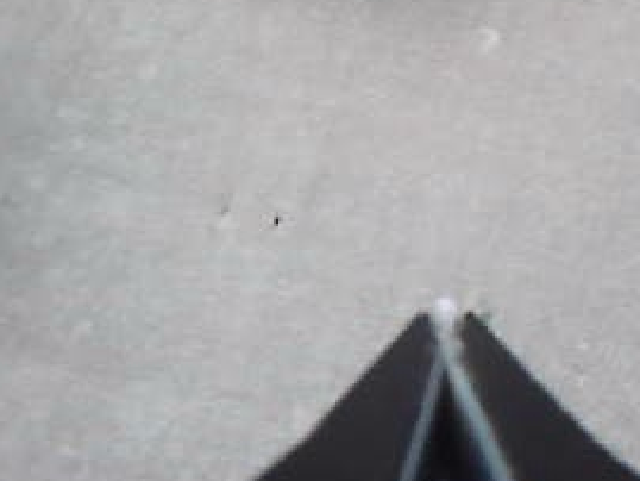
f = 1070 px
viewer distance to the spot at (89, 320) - 46 cm.
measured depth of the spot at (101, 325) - 46 cm.
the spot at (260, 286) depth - 46 cm.
